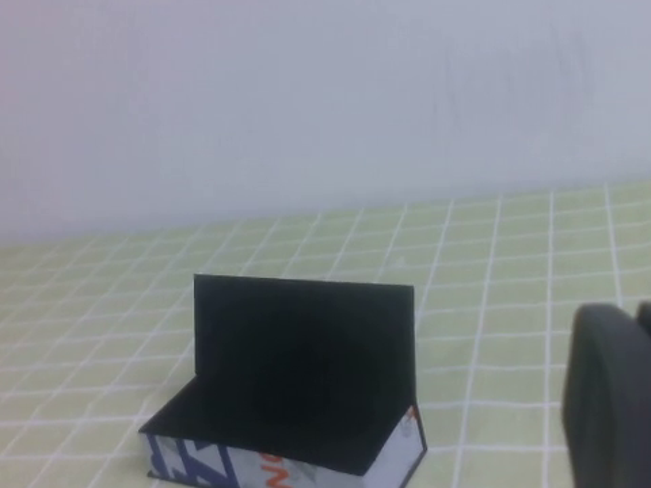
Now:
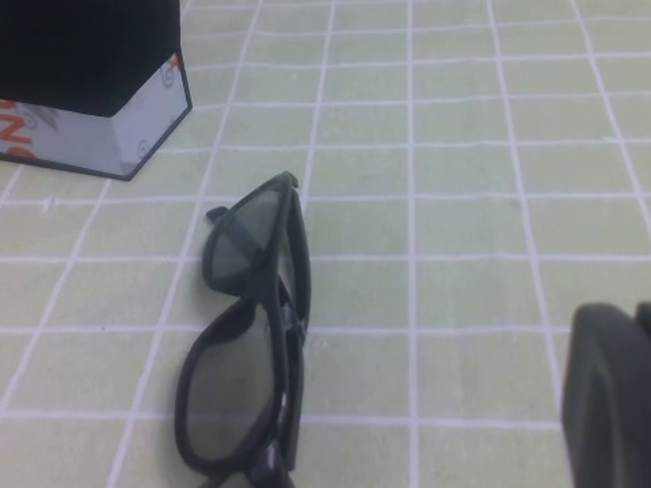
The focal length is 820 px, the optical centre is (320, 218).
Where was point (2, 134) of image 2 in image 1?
[269, 482]
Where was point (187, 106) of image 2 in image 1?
[423, 448]
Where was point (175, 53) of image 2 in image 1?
[412, 406]
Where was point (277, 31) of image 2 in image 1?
[497, 365]
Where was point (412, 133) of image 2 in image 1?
hidden
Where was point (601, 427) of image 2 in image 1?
on the gripper
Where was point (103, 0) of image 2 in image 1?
[353, 365]
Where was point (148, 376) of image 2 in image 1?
out of view
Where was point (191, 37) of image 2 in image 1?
[420, 370]
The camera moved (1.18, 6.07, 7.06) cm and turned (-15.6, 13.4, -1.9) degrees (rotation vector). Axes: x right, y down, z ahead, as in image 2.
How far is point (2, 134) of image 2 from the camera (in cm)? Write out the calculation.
Match in image 1: (269, 482)
Lens distortion: small
With the camera's turn undone = (269, 482) rotated by (15.6, -13.4, 1.9) degrees = (71, 250)
Shift in y = 250 - 134 = 116 px
Pixels from centre = 250 - 218 = 32 px
Depth = (focal length * move down - pixels from centre * move ahead) / shift = (820 * 6.07 - 32 * 7.06) / 116 = (4977.4 - 225.92) / 116 = 4751.48 / 116 = 41.0 cm
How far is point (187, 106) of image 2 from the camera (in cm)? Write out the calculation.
Match in image 1: (423, 448)
Lens distortion: small
With the camera's turn undone = (423, 448) rotated by (15.6, -13.4, 1.9) degrees = (225, 218)
Shift in y = 218 - 106 = 112 px
Pixels from centre = 218 - 218 = 0 px
Depth = (focal length * move down - pixels from centre * move ahead) / shift = (820 * 6.07 - 0 * 7.06) / 112 = (4977.4 - 0) / 112 = 4977.4 / 112 = 44.4 cm
